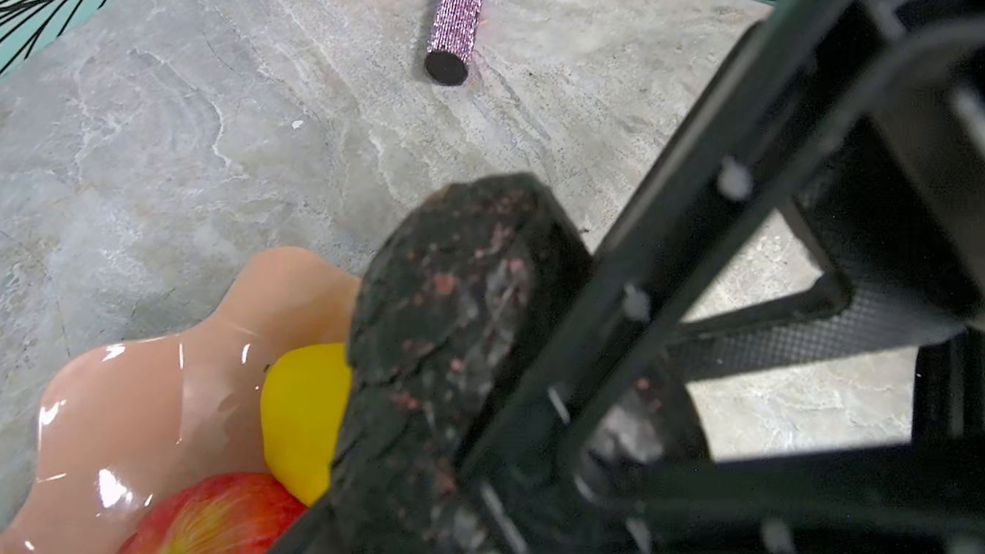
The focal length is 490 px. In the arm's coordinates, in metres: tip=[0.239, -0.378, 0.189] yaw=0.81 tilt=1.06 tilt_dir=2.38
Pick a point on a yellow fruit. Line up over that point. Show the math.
Yellow fruit: at (309, 377)
Going straight down, the gripper lands at: (537, 551)
Error right in the picture: about -0.100 m
Error up in the picture: about 0.060 m
Picture right, in the arm's axes = (cos(yaw), sin(yaw)) = (cos(0.81), sin(0.81)) = (0.689, 0.724)
Picture up, in the arm's axes = (-sin(yaw), cos(yaw)) = (-0.724, 0.689)
Move = error right * picture right + error up * picture up = -0.100 * (0.689, 0.724) + 0.060 * (-0.724, 0.689) = (-0.112, -0.031) m
New position = tip + move = (0.239, -0.378) + (-0.112, -0.031) = (0.127, -0.409) m
Length of the move = sqrt((-0.112)^2 + (-0.031)^2) = 0.116 m
Lined up already (within 0.02 m)? 0.116 >= 0.02, so no
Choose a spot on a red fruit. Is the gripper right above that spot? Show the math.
Red fruit: at (211, 528)
Going straight down, the gripper lands at: (537, 551)
Error right in the picture: about -0.122 m
Error up in the picture: about 0.006 m
Picture right, in the arm's axes = (cos(yaw), sin(yaw)) = (cos(0.81), sin(0.81)) = (0.689, 0.724)
Picture up, in the arm's axes = (-sin(yaw), cos(yaw)) = (-0.724, 0.689)
Move = error right * picture right + error up * picture up = -0.122 * (0.689, 0.724) + 0.006 * (-0.724, 0.689) = (-0.088, -0.084) m
New position = tip + move = (0.239, -0.378) + (-0.088, -0.084) = (0.151, -0.462) m
Length of the move = sqrt((-0.088)^2 + (-0.084)^2) = 0.122 m
Lined up (within 0.02 m)? 0.122 >= 0.02, so no
